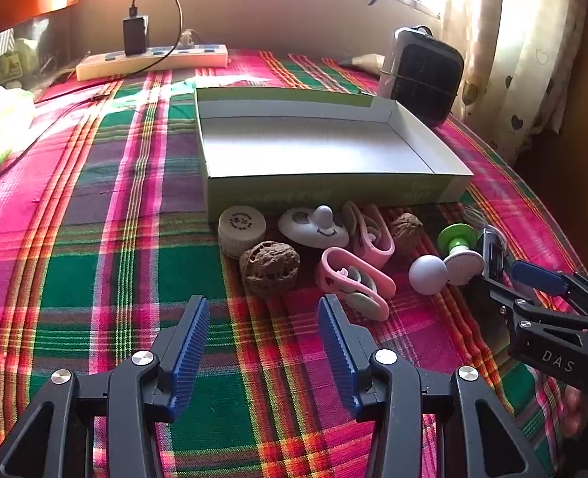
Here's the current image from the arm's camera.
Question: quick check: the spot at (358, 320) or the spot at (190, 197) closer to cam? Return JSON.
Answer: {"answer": "spot at (358, 320)"}

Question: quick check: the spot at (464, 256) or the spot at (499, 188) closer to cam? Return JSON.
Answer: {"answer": "spot at (464, 256)"}

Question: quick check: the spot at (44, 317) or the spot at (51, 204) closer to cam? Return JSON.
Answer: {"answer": "spot at (44, 317)"}

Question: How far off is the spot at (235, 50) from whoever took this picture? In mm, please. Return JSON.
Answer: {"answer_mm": 478}

